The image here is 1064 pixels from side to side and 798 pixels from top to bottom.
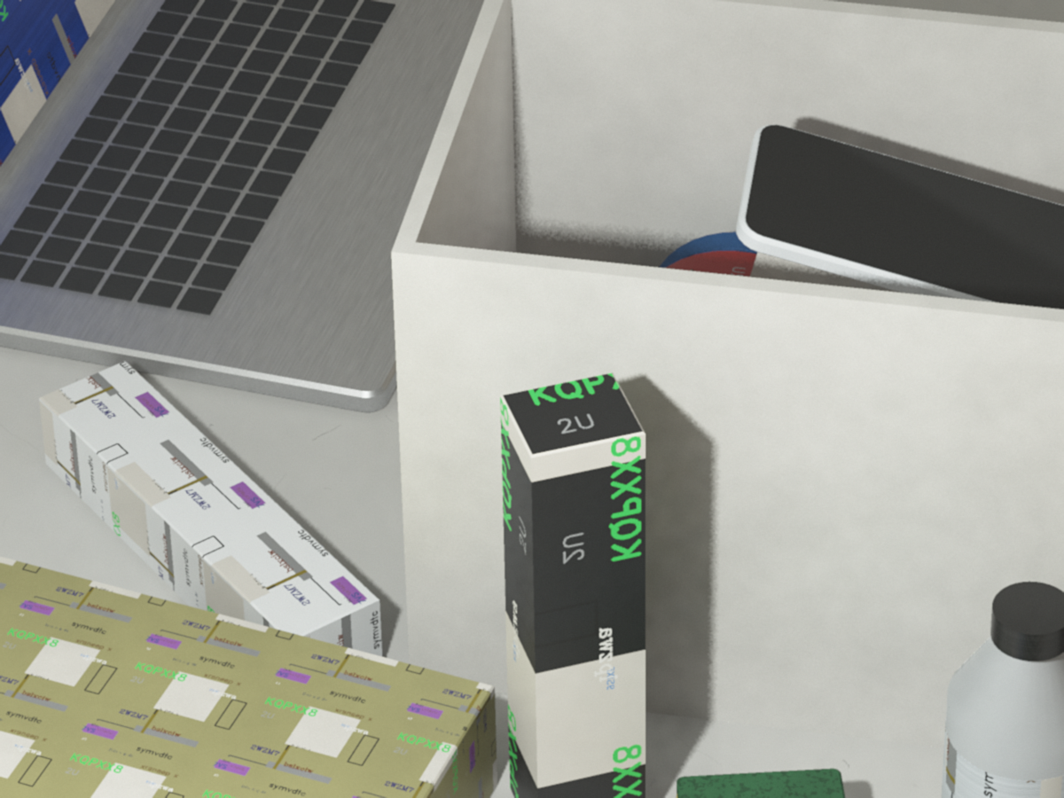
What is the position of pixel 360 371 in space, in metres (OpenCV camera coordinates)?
(-0.076, -0.012, 1.980)

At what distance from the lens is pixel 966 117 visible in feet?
6.049

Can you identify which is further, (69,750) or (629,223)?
(629,223)

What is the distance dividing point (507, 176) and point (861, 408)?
252mm

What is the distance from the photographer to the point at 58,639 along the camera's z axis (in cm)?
177.9

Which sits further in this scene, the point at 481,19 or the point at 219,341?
the point at 219,341

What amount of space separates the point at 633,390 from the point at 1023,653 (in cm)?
18.8

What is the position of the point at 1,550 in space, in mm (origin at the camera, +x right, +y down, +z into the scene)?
(-226, 64, 1906)

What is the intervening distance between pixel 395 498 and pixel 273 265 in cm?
16.5

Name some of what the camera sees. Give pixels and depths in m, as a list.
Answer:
- box (575, 590): 1.678 m

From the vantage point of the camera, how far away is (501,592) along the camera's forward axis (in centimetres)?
179.5

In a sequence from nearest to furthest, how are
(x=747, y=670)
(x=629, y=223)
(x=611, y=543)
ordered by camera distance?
(x=611, y=543)
(x=747, y=670)
(x=629, y=223)

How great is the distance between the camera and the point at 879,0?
2.230 metres

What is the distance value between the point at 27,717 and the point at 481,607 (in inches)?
7.48

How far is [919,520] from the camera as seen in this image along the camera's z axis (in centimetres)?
173.0

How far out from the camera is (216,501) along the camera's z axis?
1.870m

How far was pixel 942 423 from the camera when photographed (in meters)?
1.699

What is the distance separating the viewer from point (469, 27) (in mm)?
2194
